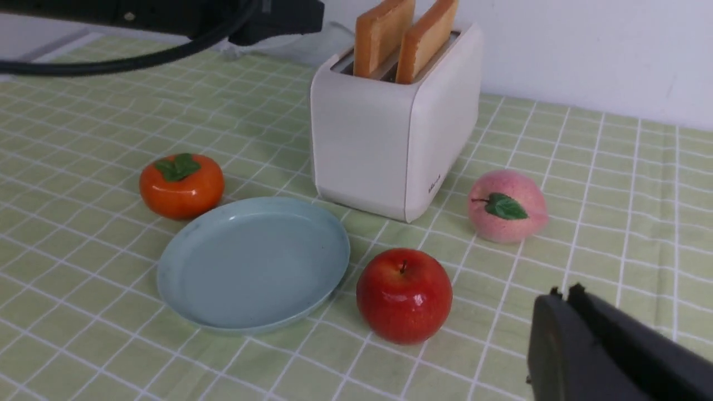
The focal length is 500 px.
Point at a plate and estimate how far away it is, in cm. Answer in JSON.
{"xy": [253, 263], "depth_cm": 51.8}
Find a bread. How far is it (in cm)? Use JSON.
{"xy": [385, 21], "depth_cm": 46.9}
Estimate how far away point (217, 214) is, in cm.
56.3
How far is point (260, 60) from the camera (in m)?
0.93
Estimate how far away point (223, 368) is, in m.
0.43
